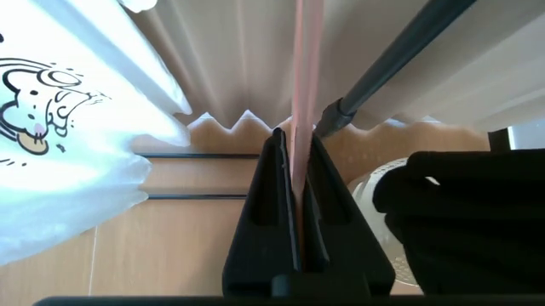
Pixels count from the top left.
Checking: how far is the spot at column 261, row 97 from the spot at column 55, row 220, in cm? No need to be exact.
Roughly 64 cm

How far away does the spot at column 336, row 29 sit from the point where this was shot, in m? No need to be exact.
Roughly 0.56 m

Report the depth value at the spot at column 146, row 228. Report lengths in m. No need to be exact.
Roughly 1.09 m

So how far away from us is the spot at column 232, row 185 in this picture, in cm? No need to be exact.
Roughly 114 cm

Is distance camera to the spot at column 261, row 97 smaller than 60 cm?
No

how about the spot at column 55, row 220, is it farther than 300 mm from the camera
Yes

